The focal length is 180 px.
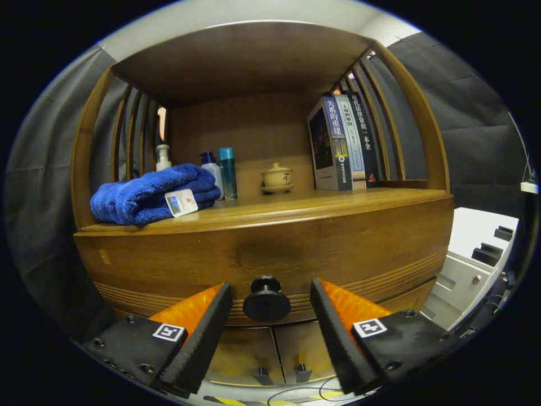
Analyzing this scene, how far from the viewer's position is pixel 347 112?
34.3 centimetres

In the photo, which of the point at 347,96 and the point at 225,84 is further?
the point at 225,84

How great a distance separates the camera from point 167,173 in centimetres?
21.3

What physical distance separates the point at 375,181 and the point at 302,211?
284mm

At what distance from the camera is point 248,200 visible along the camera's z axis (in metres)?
0.357

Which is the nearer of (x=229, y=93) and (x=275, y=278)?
(x=275, y=278)

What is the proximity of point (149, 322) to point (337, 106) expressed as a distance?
480 millimetres

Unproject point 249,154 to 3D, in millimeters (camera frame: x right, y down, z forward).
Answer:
(-62, -165, 530)

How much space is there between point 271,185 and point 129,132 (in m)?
0.383

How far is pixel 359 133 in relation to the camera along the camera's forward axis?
1.143 ft

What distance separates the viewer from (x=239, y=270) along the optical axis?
16.9 centimetres

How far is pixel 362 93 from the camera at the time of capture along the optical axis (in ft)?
1.076

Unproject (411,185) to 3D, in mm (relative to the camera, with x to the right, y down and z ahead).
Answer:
(254, -40, 261)

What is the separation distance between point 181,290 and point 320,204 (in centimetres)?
19.0

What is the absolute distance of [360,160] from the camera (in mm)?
356

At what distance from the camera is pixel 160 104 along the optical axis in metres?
0.428
